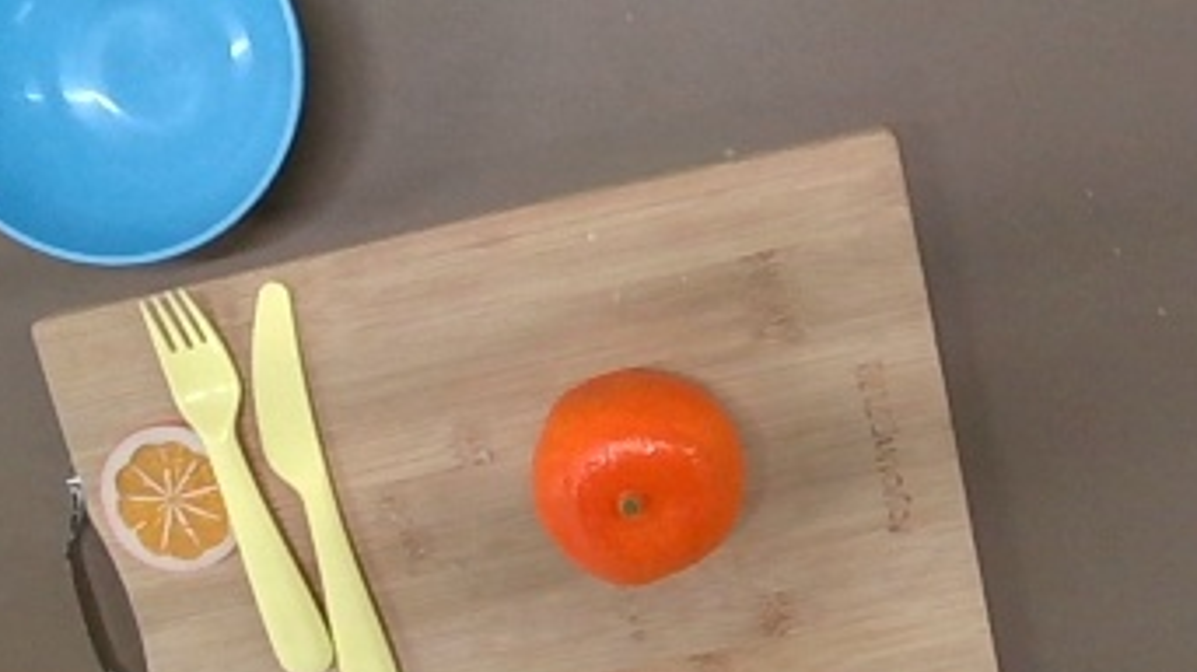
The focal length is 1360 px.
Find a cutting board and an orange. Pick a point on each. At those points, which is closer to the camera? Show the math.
Cutting board: pixel (831, 635), depth ≈ 52.6 cm
Orange: pixel (635, 467), depth ≈ 45.5 cm
Depths: 45.5 < 52.6
Closer: orange
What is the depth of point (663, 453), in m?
0.456
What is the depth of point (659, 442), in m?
0.456
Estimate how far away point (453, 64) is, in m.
0.502
